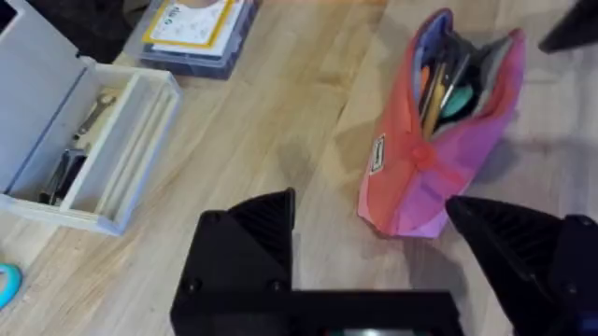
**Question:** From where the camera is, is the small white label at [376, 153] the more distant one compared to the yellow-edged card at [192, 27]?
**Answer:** No.

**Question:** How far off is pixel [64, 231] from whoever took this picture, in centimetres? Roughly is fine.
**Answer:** 35

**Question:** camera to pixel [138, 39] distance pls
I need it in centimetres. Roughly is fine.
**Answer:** 42

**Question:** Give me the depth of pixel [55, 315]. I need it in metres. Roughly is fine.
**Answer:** 0.32

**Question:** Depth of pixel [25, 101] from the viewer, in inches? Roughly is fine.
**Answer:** 13

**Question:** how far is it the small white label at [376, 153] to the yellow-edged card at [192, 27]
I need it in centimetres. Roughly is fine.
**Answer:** 28

